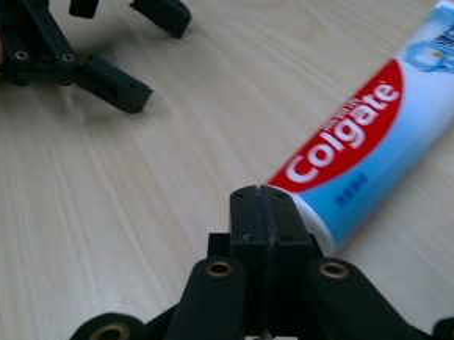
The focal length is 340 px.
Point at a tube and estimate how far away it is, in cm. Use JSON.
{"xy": [378, 124], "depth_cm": 14.0}
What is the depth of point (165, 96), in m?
0.227
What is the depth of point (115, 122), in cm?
22.2
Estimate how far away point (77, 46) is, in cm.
28.6
